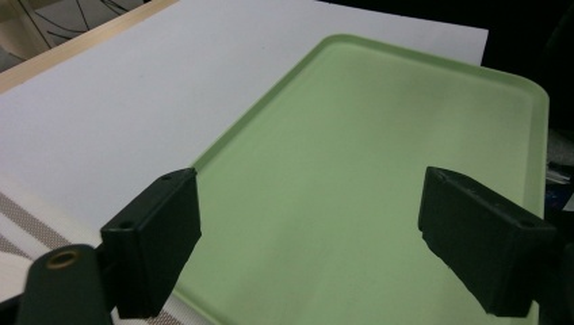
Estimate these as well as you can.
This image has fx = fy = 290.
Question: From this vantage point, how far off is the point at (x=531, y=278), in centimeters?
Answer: Depth: 6.2 cm.

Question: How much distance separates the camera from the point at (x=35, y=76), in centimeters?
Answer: Close to 40.8 cm.

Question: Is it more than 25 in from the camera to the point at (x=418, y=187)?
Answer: No

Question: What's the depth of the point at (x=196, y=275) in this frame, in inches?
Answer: It's roughly 8.4 in from the lens.

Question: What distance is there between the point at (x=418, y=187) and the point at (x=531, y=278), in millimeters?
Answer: Best guess: 212 mm.

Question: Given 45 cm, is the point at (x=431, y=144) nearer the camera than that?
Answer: Yes

